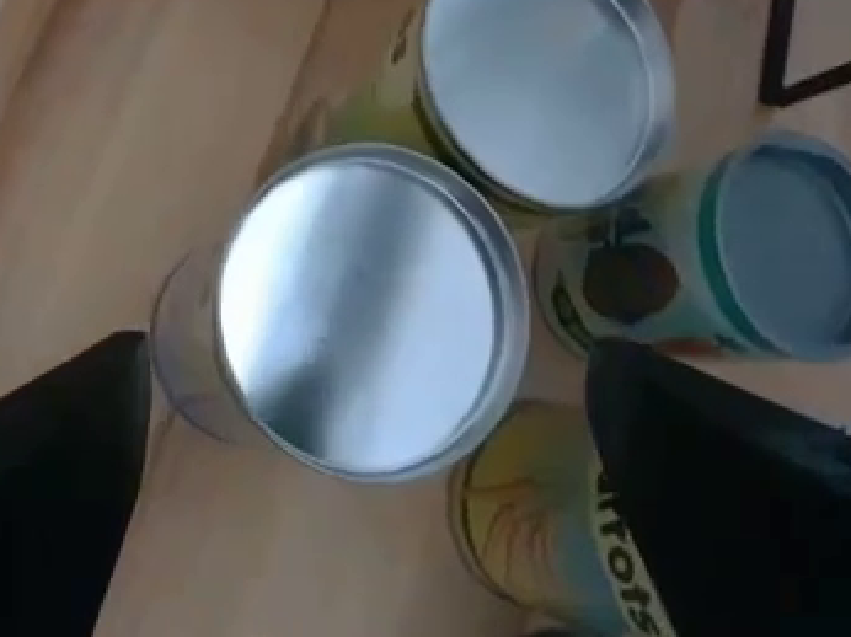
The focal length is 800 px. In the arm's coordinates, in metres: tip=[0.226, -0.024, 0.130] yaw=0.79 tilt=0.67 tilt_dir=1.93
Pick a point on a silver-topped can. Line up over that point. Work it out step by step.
Silver-topped can: pixel (365, 306)
Where the gripper would land: (290, 399)
Offset right in the image ≈ 0.016 m
Offset up in the image ≈ 0.018 m
Image right, in the arm's axes = (cos(yaw), sin(yaw)) = (cos(0.79), sin(0.79)) = (0.704, 0.710)
Image up, in the arm's axes = (-sin(yaw), cos(yaw)) = (-0.710, 0.704)
Move = offset right · image right + offset up · image up = 0.016 · (0.704, 0.710) + 0.018 · (-0.710, 0.704) = (-0.002, 0.024) m
Goal = tip + move = (0.226, -0.024) + (-0.002, 0.024) = (0.224, 0.000) m
Distance to move = √((-0.002)² + 0.024²) = 0.024 m
Lined up before moving (within 0.02 m)? 0.024 ≥ 0.02, so no
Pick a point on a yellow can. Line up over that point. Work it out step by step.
Yellow can: pixel (566, 527)
Where the gripper would land: (290, 399)
Offset right in the image ≈ 0.088 m
Offset up in the image ≈ -0.029 m
Image right, in the arm's axes = (cos(yaw), sin(yaw)) = (cos(0.79), sin(0.79)) = (0.704, 0.710)
Image up, in the arm's axes = (-sin(yaw), cos(yaw)) = (-0.710, 0.704)
Move = offset right · image right + offset up · image up = 0.088 · (0.704, 0.710) + (-0.029) · (-0.710, 0.704) = (0.083, 0.042) m
Goal = tip + move = (0.226, -0.024) + (0.083, 0.042) = (0.309, 0.018) m
Distance to move = √(0.083² + 0.042²) = 0.093 m
Lined up before moving (within 0.02 m)? 0.093 ≥ 0.02, so no
